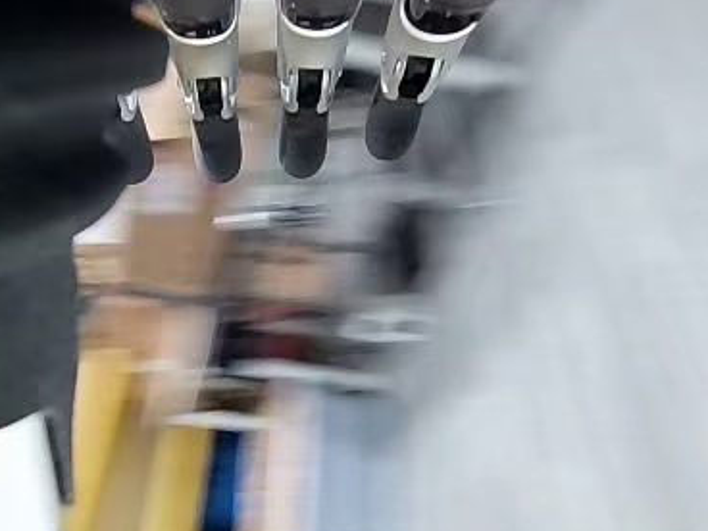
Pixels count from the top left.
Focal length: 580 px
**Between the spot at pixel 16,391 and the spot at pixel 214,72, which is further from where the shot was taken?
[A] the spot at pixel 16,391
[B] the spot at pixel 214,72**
[B]

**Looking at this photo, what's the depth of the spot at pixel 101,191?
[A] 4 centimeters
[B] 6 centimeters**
[B]

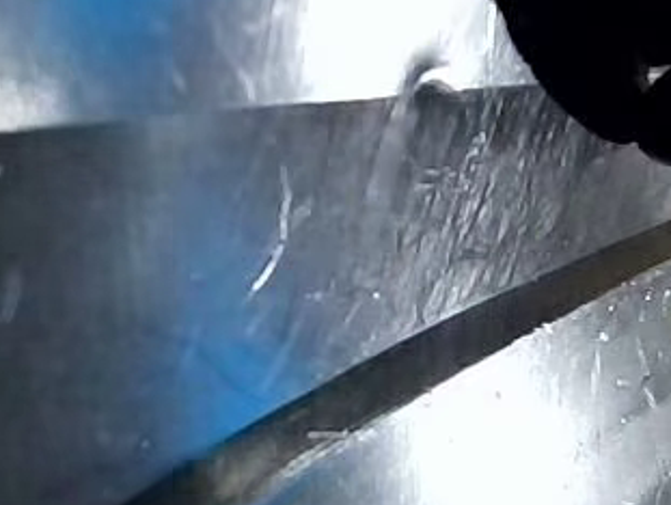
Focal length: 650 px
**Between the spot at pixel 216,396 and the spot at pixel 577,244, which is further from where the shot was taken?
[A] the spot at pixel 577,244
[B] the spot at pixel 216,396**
[A]

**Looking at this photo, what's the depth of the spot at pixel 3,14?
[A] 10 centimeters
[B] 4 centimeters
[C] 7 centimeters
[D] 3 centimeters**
[C]

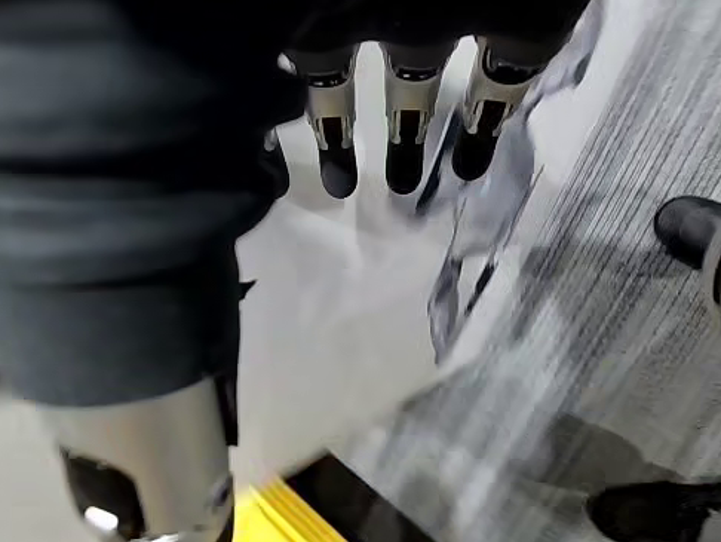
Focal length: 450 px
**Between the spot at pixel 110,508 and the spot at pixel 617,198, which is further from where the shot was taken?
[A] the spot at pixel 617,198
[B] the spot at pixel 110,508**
[A]

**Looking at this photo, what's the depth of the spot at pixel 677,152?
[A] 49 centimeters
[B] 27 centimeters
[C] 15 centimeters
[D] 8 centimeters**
[A]

